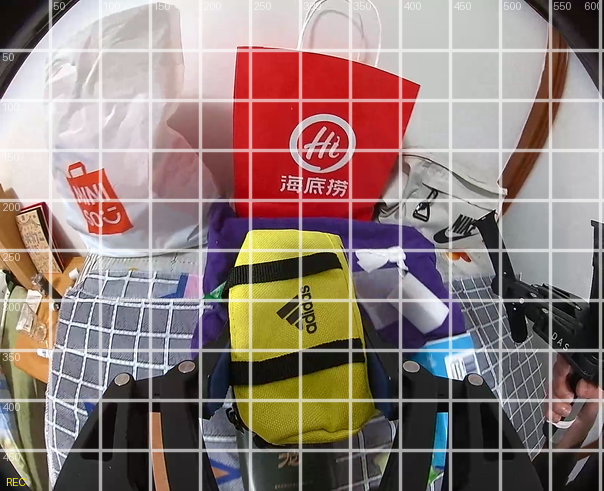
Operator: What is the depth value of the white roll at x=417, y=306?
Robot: approximately 26.8 cm
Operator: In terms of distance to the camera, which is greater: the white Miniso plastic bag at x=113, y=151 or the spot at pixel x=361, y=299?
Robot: the spot at pixel x=361, y=299
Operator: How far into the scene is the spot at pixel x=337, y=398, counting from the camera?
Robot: approximately 8.2 cm
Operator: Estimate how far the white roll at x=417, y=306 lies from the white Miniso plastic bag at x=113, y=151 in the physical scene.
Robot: approximately 38.3 cm
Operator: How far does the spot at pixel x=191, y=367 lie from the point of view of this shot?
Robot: approximately 7.3 cm
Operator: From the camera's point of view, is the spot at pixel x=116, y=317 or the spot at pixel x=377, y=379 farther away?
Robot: the spot at pixel x=116, y=317
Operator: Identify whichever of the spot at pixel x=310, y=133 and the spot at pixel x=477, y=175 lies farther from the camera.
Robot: the spot at pixel x=477, y=175
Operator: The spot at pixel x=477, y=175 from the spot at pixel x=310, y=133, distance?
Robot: approximately 37.9 cm
